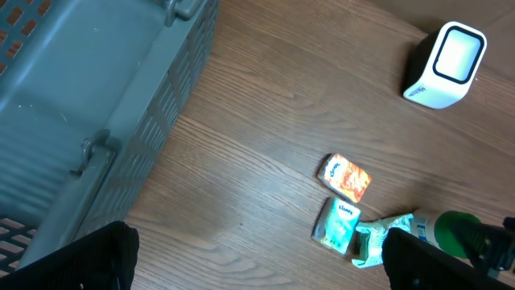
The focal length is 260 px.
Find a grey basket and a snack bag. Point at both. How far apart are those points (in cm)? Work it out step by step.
Grey basket: at (105, 57), depth ≈ 39.4 cm
Snack bag: at (346, 178), depth ≈ 42.2 cm
Difference across the image ≈ 41.9 cm
Depth difference = 42.2 - 39.4 = 2.8 cm
Total distance = √(difference across the image² + depth difference²) = √(41.9² + 2.8²) = 42.0 cm
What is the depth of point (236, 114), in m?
0.439
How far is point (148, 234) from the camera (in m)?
0.390
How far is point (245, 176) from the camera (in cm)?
42.6
